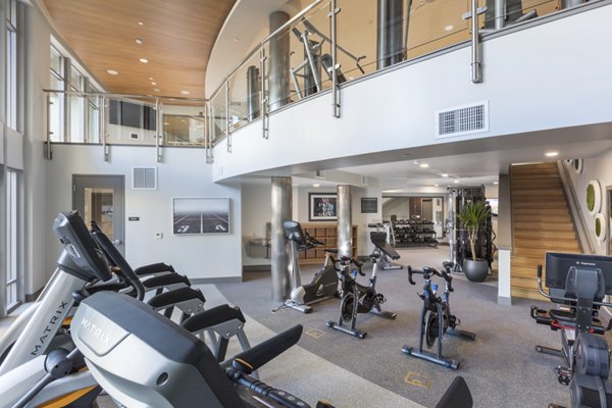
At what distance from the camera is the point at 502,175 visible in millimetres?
5996

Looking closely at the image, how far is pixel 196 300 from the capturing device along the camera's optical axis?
294 cm

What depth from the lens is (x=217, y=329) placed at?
2072 mm

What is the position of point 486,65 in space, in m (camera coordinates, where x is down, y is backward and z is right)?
(-0.94, -2.11, 1.22)

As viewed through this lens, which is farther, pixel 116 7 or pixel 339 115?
pixel 116 7

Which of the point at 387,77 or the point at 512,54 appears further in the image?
the point at 387,77

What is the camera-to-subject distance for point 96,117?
6133 mm

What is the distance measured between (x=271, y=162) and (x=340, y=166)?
87cm

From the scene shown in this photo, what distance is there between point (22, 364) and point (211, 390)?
1.93 metres

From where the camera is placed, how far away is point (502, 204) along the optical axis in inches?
223

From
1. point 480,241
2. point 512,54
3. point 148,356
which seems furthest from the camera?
point 480,241

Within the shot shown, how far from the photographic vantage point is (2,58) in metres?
4.40

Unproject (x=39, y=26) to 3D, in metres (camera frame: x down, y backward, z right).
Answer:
(-3.13, -5.47, -4.70)

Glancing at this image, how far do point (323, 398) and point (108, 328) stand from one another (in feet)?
8.26

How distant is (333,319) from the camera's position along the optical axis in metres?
4.55

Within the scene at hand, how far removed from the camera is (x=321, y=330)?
4.12 metres

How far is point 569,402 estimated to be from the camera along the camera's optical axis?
2611mm

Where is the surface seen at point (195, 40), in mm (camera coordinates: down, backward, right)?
(-3629, -6887, -2453)

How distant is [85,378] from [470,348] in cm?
372

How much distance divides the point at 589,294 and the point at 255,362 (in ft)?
9.33

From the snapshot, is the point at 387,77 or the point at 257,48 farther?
the point at 257,48

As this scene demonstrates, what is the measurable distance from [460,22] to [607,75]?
109cm

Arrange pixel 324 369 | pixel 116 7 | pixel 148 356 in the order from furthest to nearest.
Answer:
1. pixel 116 7
2. pixel 324 369
3. pixel 148 356
